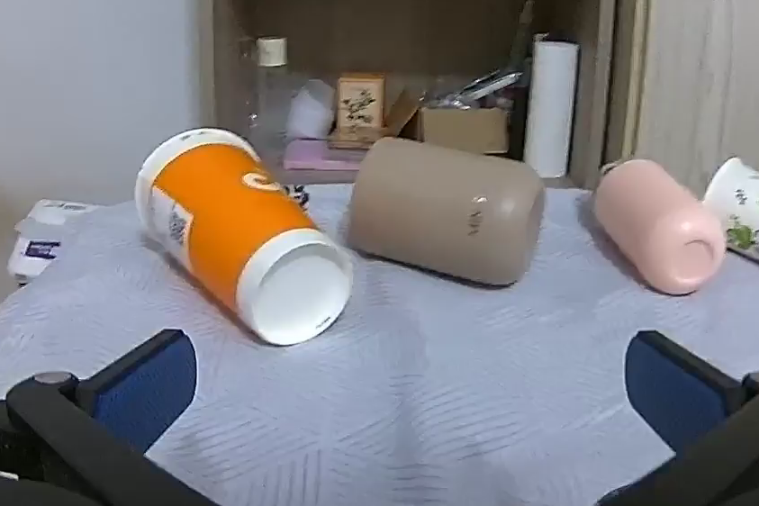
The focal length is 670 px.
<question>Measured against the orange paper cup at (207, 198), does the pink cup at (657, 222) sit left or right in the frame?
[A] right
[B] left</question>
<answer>[A]</answer>
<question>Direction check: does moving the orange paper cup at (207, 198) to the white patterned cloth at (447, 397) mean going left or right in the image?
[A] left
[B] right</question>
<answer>[B]</answer>
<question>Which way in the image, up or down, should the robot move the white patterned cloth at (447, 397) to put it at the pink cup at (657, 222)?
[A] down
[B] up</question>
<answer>[B]</answer>
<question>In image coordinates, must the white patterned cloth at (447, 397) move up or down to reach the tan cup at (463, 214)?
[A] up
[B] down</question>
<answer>[A]</answer>
